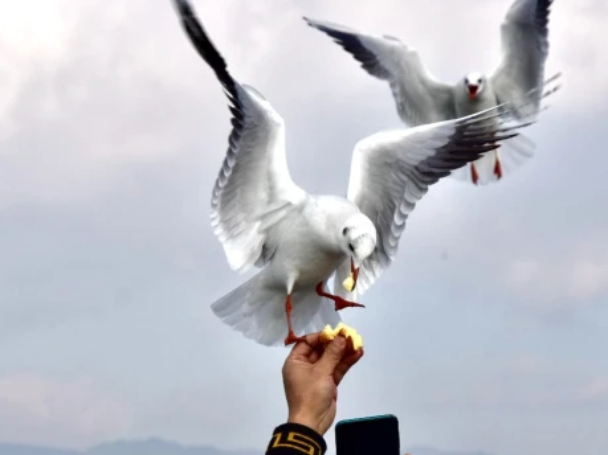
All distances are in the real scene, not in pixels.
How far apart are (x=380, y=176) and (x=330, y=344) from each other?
307 cm

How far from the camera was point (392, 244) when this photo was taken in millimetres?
4677

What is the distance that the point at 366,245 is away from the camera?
3919mm

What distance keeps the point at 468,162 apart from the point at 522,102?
14.9ft

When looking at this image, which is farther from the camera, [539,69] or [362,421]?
[539,69]

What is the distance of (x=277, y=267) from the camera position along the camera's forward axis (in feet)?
14.0

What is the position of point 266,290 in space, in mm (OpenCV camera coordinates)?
(-129, 218, 4398)

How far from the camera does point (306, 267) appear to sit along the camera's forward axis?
13.6 feet

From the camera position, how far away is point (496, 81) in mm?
9148

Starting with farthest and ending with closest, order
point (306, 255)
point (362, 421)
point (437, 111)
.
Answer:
point (437, 111) > point (306, 255) > point (362, 421)

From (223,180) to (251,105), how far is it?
1.03 feet

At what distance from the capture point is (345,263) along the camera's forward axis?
4200 mm

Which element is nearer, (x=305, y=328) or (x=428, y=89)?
(x=305, y=328)

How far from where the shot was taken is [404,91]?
9225 mm

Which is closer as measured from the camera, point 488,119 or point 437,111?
point 488,119

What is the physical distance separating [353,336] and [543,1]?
7.83m

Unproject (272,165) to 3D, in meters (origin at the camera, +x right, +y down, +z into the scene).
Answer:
(-0.11, -0.22, 4.50)

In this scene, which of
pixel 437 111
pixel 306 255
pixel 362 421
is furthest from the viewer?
pixel 437 111

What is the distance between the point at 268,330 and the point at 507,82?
5.33 metres

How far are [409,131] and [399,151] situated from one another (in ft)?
0.27

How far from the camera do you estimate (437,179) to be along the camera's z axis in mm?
4656

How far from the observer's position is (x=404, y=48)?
9.12 meters

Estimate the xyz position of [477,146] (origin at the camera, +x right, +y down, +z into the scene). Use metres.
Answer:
(0.63, -0.30, 4.59)
